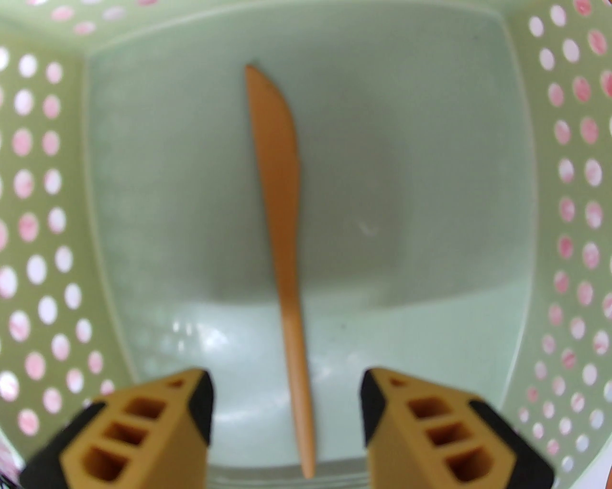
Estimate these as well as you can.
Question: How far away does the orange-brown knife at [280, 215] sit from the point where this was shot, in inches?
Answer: 4.3 inches

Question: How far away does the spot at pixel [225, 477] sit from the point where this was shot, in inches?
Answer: 5.4 inches

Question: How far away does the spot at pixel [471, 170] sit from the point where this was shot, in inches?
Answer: 4.1 inches

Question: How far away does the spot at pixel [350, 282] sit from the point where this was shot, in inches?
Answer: 4.5 inches

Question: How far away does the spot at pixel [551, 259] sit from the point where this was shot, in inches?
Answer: 3.8 inches

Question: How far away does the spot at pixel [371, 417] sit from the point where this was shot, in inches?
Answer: 3.1 inches

